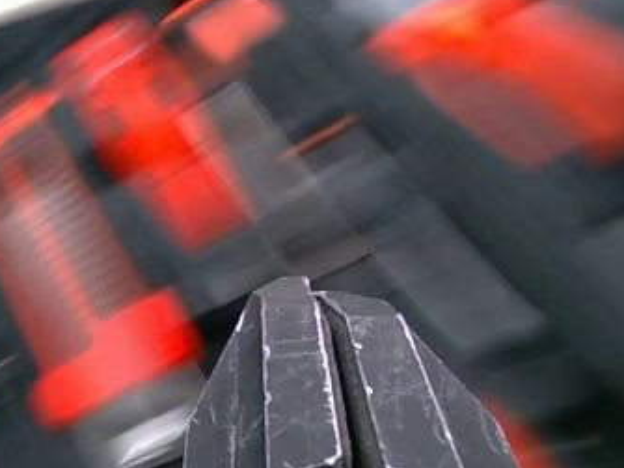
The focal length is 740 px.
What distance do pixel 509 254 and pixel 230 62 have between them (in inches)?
3.31

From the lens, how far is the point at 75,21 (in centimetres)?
25.7

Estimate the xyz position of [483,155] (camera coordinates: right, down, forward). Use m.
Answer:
(0.035, -0.016, 0.156)

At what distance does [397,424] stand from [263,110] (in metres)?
0.119

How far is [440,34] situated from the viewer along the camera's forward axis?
0.601 feet

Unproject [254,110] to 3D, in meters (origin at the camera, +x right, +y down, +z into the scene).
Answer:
(-0.013, -0.028, 0.169)

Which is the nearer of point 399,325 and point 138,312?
point 399,325

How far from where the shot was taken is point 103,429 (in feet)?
0.524

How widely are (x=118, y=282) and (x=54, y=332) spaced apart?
2.0 centimetres

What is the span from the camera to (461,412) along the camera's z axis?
0.062 metres

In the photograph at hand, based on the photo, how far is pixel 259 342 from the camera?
7.1 cm

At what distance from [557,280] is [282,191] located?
56 mm

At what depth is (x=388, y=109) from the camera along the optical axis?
0.167 metres

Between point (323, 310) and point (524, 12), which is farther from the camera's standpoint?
point (524, 12)

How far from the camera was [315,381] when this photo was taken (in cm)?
6.4

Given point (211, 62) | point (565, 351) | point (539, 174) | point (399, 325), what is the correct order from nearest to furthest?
1. point (399, 325)
2. point (565, 351)
3. point (539, 174)
4. point (211, 62)

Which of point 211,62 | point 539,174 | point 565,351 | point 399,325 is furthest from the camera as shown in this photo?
point 211,62

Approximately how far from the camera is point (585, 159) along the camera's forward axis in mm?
154

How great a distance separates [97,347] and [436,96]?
3.85 inches

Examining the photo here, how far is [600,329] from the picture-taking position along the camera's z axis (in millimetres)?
127

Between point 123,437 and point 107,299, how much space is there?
38mm

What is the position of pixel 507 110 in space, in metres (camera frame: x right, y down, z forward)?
(0.042, -0.026, 0.164)
